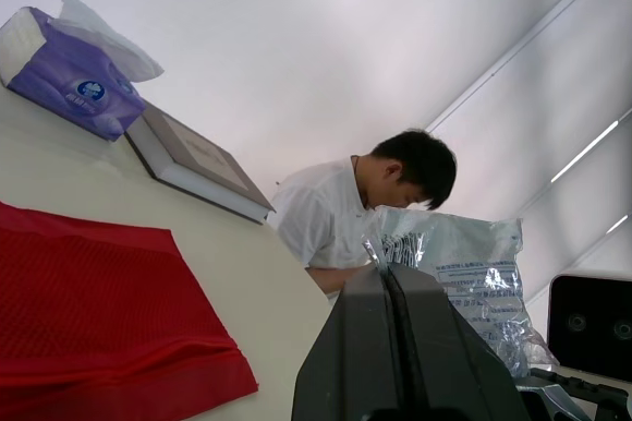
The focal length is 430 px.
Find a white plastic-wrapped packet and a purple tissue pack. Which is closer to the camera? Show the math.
White plastic-wrapped packet: at (470, 254), depth ≈ 12.1 cm
Purple tissue pack: at (71, 77), depth ≈ 43.6 cm
Comparison: 12.1 < 43.6
Answer: white plastic-wrapped packet
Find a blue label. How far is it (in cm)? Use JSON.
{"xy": [89, 88], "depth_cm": 45.2}
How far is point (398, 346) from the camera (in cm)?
7.0
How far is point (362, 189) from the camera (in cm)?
111.3
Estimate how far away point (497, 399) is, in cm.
6.1
